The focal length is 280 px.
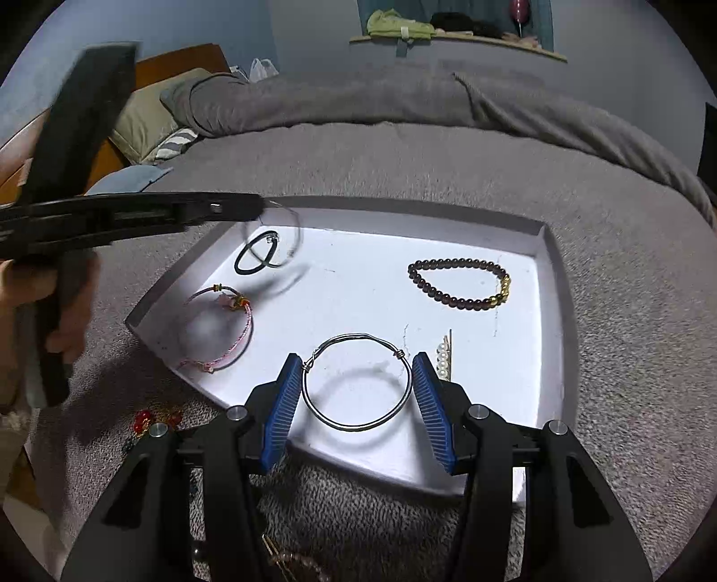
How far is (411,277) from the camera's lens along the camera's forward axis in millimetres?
201

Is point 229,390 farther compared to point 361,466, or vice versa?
point 229,390

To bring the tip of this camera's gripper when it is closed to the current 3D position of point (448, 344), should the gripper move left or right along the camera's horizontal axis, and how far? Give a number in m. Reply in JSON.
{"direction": "right", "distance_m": 0.055}

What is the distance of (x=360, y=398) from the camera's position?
0.475 feet

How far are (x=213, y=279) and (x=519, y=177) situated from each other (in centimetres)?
39.2

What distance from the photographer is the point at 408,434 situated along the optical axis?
126 millimetres

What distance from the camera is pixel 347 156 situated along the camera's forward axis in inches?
16.24

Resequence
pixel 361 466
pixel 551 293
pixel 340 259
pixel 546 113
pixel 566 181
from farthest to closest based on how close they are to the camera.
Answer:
1. pixel 546 113
2. pixel 566 181
3. pixel 340 259
4. pixel 551 293
5. pixel 361 466

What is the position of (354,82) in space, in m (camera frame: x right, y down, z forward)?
(-0.003, -0.559, 0.575)

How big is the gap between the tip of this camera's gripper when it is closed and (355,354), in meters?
0.036

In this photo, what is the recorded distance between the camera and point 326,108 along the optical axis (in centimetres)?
58.1

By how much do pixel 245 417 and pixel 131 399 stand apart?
0.181 metres

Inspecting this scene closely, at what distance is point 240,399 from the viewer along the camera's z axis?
154mm

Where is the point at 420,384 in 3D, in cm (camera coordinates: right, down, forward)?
(2.6, 3.6, 10.4)

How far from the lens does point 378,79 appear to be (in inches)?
21.91

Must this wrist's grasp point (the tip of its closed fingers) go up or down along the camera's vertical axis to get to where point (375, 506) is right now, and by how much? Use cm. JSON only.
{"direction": "down", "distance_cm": 6.5}

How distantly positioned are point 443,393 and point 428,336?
0.080m

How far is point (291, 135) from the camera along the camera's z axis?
1.855 ft

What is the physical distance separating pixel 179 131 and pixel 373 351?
45.31 inches

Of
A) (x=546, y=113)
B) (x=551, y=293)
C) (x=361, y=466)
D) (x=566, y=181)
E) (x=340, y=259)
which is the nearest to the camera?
(x=361, y=466)

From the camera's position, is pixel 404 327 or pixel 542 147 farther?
pixel 542 147

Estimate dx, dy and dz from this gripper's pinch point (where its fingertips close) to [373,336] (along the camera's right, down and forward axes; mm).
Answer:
(10, -10, 41)

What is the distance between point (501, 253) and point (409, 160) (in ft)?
0.769

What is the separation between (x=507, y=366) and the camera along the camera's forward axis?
140mm

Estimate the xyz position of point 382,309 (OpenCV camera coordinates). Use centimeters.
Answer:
(1.8, 1.1, 18.6)

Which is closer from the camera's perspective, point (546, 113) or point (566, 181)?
point (566, 181)

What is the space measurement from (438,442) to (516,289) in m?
0.145
